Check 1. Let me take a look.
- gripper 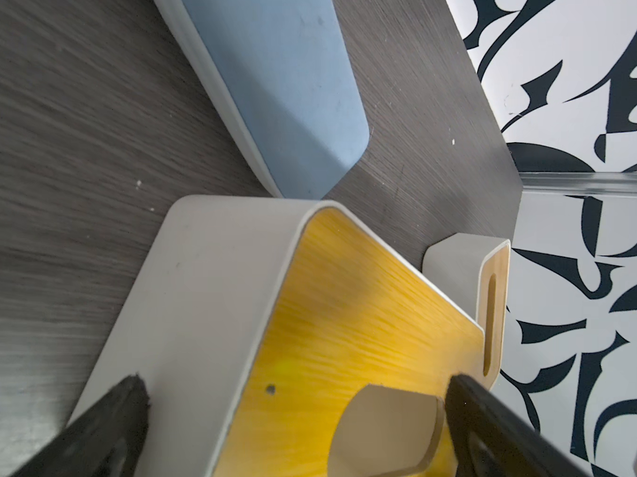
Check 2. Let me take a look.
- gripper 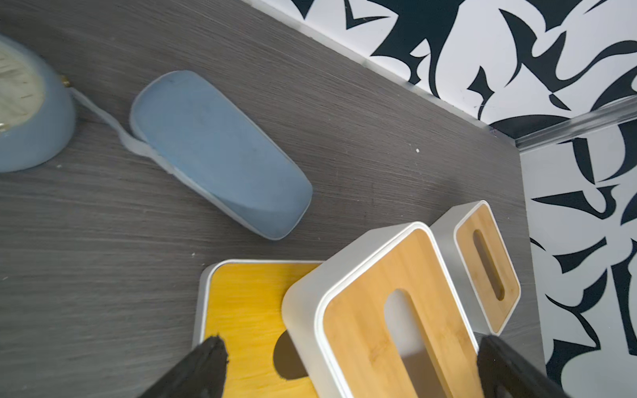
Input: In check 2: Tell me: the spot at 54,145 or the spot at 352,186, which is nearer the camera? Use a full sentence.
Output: For the spot at 54,145 versus the spot at 352,186, closer to the camera is the spot at 54,145.
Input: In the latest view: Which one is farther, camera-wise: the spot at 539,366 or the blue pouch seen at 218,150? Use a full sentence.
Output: Of the spot at 539,366 and the blue pouch seen at 218,150, the one with the larger depth is the spot at 539,366.
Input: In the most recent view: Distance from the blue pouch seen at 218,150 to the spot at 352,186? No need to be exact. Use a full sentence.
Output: The direct distance between the spot at 352,186 and the blue pouch seen at 218,150 works out to 187 mm.
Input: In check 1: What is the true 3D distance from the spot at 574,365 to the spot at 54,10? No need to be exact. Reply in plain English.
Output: Straight-line distance, the spot at 574,365 to the spot at 54,10: 846 mm.
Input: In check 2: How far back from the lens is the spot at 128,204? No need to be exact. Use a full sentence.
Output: The estimated depth of the spot at 128,204 from the camera is 258 mm.
